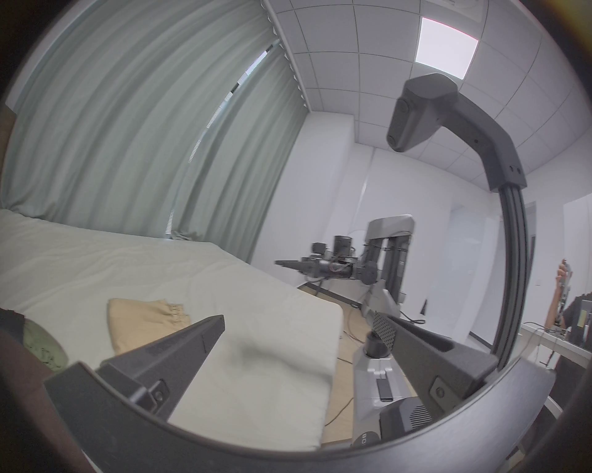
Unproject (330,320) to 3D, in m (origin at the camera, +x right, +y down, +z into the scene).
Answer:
(0.211, 0.505, 0.884)

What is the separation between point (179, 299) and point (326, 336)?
2.216 ft

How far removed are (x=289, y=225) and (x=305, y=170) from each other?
86.7 centimetres

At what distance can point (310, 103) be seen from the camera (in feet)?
7.344

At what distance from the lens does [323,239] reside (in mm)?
2741

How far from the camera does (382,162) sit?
8.814 ft

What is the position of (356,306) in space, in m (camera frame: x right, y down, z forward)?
(1.041, 1.197, 2.502)

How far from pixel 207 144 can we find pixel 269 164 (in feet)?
3.151

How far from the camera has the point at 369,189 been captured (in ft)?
8.918

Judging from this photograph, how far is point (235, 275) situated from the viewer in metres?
1.050

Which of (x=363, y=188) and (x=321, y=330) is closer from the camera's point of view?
(x=321, y=330)

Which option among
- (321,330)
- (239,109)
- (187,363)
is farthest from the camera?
(239,109)

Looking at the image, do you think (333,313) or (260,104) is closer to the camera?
(333,313)

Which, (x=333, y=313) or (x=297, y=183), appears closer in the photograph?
(x=333, y=313)

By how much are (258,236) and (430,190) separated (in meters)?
3.198

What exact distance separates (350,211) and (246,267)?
2.122 metres

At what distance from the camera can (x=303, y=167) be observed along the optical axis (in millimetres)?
2306

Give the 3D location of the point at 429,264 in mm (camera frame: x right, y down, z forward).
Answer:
(2358, 492, 2306)

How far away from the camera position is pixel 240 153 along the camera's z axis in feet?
5.151

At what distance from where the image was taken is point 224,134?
4.105 feet

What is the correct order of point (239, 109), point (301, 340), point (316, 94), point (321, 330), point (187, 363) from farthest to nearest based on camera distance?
point (316, 94), point (239, 109), point (321, 330), point (301, 340), point (187, 363)

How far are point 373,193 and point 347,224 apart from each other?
29.99 inches

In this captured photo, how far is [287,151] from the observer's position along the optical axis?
2287 mm
